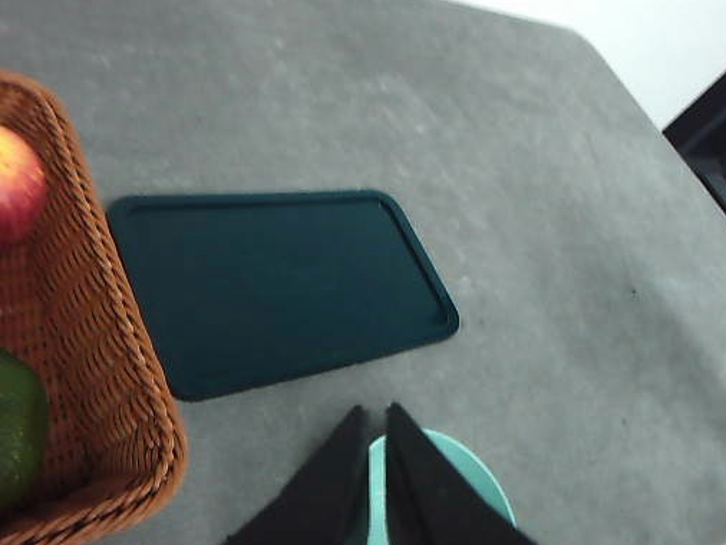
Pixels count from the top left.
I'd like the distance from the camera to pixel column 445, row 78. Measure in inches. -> ~32.0in.
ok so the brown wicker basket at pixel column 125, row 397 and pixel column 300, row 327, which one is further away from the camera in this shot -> Pixel column 300, row 327.
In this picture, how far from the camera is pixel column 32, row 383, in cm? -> ~32.4cm.
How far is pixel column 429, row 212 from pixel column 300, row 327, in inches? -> ~8.6in.
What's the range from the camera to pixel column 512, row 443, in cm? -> ~51.9cm.
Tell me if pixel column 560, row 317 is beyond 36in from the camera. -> No.
